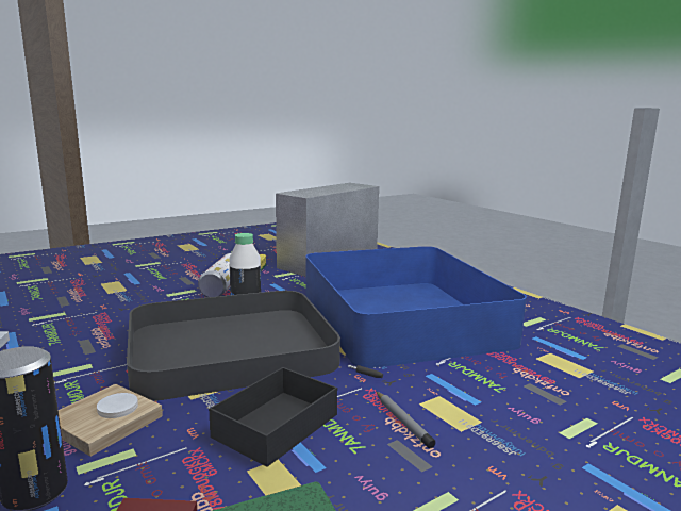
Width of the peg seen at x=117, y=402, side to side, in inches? 1.7 inches.
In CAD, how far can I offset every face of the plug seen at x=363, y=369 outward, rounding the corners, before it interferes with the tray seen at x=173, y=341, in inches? 0.6 inches.
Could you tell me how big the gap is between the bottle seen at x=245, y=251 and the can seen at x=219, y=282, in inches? 1.1 inches.
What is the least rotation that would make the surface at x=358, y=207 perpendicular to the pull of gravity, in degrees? 90°.
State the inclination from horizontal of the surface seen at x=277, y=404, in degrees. 1°.
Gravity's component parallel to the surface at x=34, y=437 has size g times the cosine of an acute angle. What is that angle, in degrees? 0°.
